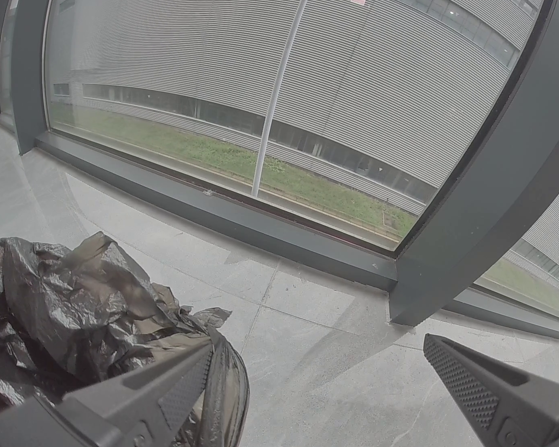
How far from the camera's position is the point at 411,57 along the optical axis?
0.241 meters

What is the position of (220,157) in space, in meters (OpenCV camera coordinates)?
(-0.136, -0.147, 0.463)

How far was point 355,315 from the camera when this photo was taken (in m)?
0.361

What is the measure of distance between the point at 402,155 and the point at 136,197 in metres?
0.611

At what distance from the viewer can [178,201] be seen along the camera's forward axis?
453 millimetres

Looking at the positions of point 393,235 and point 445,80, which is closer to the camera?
point 445,80

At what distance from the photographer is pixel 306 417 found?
0.225 meters

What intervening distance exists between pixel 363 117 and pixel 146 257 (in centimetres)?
47.7

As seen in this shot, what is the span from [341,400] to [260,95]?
535 mm

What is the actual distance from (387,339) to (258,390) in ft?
0.816

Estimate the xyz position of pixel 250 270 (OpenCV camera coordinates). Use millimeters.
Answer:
(-57, 90, 403)

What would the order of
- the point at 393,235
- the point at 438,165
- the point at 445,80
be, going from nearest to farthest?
the point at 445,80, the point at 438,165, the point at 393,235

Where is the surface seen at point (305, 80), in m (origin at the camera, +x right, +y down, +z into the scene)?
(0.036, -0.250, 0.325)

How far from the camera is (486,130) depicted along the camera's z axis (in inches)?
9.21

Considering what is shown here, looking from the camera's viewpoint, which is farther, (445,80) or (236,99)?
(236,99)

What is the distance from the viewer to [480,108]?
23.0 centimetres

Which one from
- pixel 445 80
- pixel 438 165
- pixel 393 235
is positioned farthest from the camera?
pixel 393 235

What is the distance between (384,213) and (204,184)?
42.0 centimetres

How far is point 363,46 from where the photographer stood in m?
0.261

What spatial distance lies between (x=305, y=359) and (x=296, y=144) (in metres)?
0.383

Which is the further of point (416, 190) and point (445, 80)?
point (416, 190)

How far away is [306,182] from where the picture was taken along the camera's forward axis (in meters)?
0.432

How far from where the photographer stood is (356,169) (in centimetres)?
38.3
